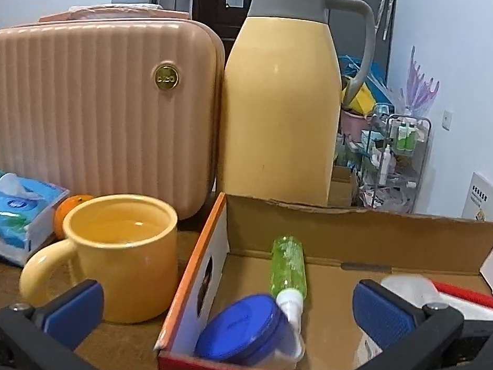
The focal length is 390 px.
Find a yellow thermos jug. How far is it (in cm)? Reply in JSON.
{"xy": [280, 100], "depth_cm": 39.3}
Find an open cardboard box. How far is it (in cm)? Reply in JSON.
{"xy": [368, 227], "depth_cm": 38.4}
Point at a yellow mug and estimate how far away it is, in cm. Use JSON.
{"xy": [120, 253], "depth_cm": 27.4}
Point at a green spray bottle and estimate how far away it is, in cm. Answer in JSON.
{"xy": [288, 265], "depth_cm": 34.1}
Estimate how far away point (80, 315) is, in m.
0.116
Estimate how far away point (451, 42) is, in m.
1.589
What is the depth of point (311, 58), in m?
0.387
